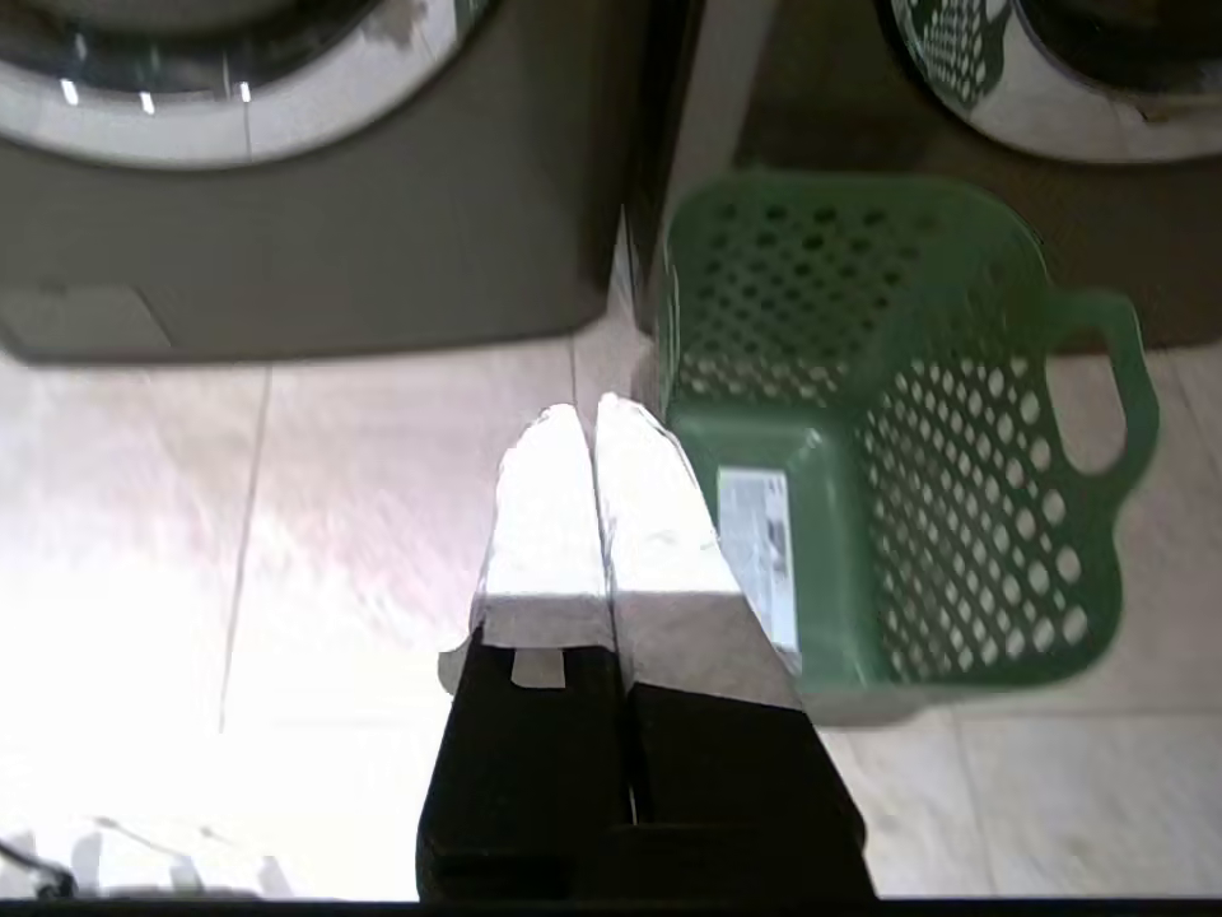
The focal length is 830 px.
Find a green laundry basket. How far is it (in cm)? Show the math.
Position in the image: (864, 322)
Opposite edges: (903, 178), (917, 688)
Size in the image = sqrt((917 - 903)**2 + (688 - 178)**2) = 510 px
Physical size ~ 42.0 cm
Distance = focal length * physical size / size in the image = 830 * 42.0 / 510 = 68.4 cm
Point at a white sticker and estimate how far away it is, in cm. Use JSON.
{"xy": [751, 488], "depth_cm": 83.8}
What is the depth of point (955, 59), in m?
0.55
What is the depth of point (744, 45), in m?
0.58
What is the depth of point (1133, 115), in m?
0.59
